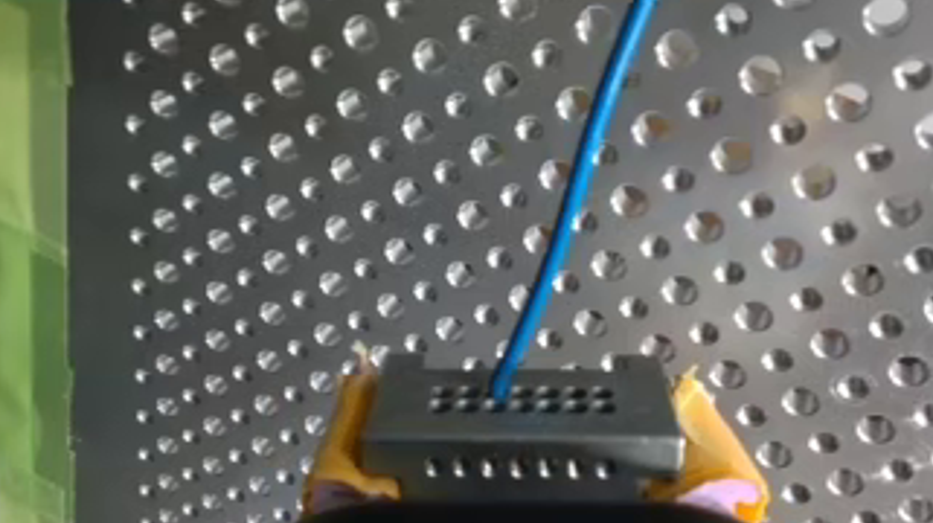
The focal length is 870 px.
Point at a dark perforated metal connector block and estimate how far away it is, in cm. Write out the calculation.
Location: (571, 443)
Edges: (367, 427), (678, 427)
Size in pixels = 678 - 367 = 311 px
Real size: about 4.1 cm
Depth = focal length * real size / size in pixels = 870 * 4.1 / 311 = 11.5 cm
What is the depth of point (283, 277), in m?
0.28
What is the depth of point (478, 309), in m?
0.26
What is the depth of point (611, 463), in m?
0.12
